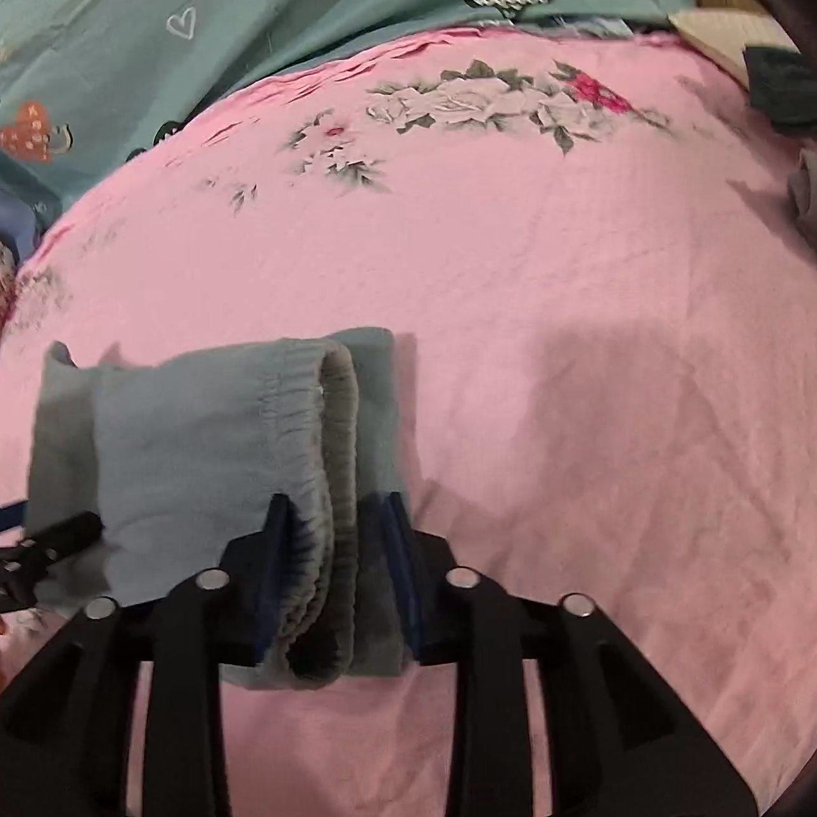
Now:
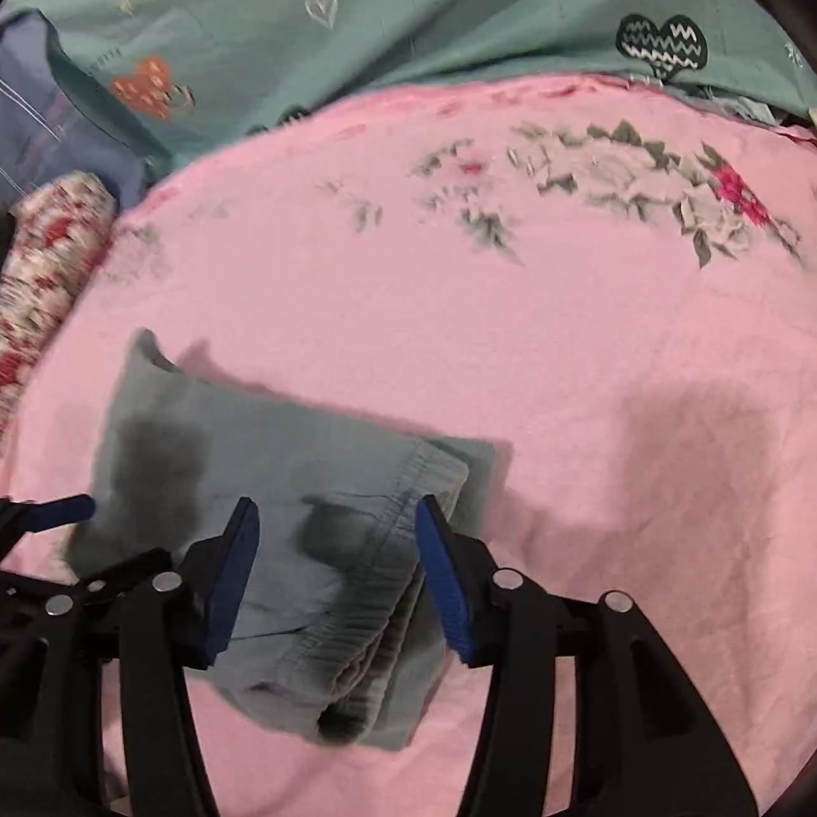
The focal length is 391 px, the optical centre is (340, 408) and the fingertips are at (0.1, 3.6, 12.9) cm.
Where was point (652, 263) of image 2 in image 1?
[515, 161]
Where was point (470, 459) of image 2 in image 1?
[369, 348]
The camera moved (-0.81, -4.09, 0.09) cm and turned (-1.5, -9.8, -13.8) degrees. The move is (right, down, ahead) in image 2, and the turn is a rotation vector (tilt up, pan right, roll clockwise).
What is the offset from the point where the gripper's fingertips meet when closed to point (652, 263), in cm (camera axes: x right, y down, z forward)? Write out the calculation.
Match in image 1: (515, 161)
Lens distortion: too large to triangulate
Estimated depth ~ 16.3 cm
Right of the camera ~ 18.5 cm
Down from the camera ~ -8.6 cm
From the fingertips = (right, down, depth) - fingertips = (18.5, -8.6, 16.3) - (0.1, 3.6, 12.9) = (18.4, -12.2, 3.4) cm
Would closing now pinch that exact spot? no
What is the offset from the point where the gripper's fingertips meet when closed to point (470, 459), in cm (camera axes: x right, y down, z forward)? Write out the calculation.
Match in image 1: (369, 348)
Lens distortion: small
Without the rotation = (369, 348) rotated by (1.5, 9.8, 13.8) degrees = (453, 353)
Disparity in y = 353 - 459 = -106 px
Pixels from centre = 353 - 408 = -55 px
Depth = (focal length * move down - pixels from centre * move ahead) / disparity = (391 * (-4.09) - (-55) * 0.09) / (-106) = (-1599.19 - (-4.95)) / (-106) = -1594.24 / (-106) = 15.0 cm
Right of the camera ~ 5.3 cm
Down from the camera ~ 2.1 cm
From the fingertips = (right, down, depth) - fingertips = (5.3, 2.1, 15.0) - (0.1, 3.6, 12.9) = (5.2, -1.5, 2.1) cm
Would closing now pinch that exact spot? no
